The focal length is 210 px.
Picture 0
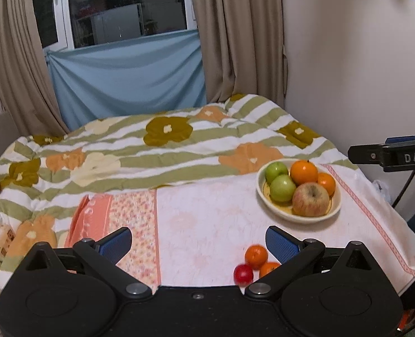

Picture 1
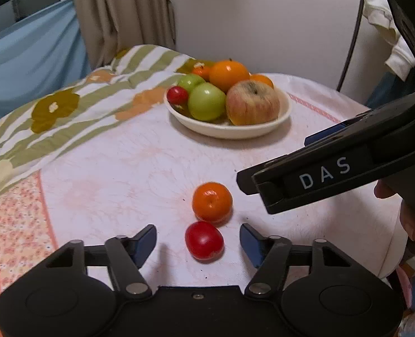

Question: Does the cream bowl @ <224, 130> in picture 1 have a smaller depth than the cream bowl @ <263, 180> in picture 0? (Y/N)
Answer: Y

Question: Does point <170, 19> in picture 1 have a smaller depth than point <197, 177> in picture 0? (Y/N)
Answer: N

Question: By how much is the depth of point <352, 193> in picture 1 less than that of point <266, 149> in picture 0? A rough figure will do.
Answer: 69 cm

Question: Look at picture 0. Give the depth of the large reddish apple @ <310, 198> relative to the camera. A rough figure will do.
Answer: ~33 cm

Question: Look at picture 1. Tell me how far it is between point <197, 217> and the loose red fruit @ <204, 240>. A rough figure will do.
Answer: ~4 cm

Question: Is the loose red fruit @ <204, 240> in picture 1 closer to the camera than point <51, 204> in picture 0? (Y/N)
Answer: Y

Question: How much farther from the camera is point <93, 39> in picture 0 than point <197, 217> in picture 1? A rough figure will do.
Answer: 95 cm

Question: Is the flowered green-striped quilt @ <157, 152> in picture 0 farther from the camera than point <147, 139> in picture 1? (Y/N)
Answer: Y

